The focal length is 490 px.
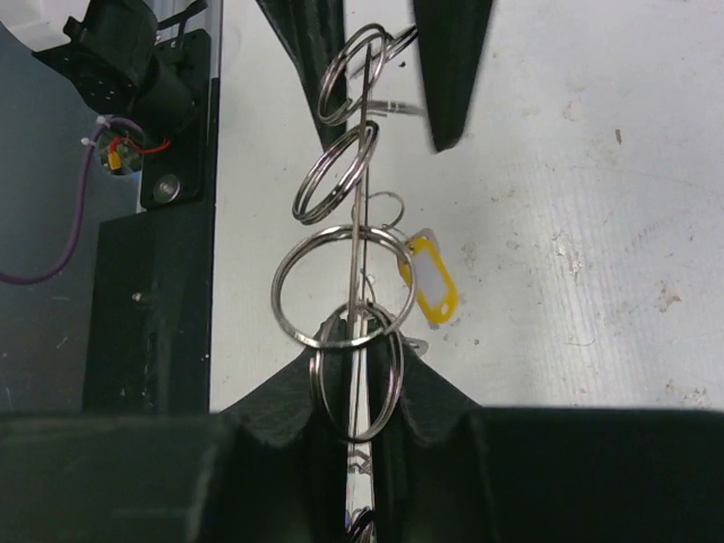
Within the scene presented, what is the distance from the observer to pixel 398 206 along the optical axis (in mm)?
399

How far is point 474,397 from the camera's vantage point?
0.34m

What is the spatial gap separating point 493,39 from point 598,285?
0.748 feet

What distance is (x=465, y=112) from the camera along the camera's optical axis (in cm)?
12.9

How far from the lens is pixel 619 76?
0.37 m

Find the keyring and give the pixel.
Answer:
(356, 296)

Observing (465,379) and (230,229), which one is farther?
(230,229)

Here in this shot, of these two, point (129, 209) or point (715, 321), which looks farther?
point (129, 209)

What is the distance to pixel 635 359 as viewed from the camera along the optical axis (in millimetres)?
314

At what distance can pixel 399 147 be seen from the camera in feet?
1.36

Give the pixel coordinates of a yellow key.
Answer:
[430, 283]

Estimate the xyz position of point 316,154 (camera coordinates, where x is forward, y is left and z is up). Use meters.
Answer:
(0.439, 0.041, 0.105)

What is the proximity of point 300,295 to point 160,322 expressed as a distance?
139 mm

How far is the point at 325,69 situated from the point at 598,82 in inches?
12.80

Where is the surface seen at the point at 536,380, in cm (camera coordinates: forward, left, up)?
(33.0, -11.9, -7.4)

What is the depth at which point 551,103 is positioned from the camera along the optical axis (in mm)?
381

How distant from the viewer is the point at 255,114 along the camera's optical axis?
47.7 centimetres

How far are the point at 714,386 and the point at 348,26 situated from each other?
421 mm

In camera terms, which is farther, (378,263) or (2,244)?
(2,244)
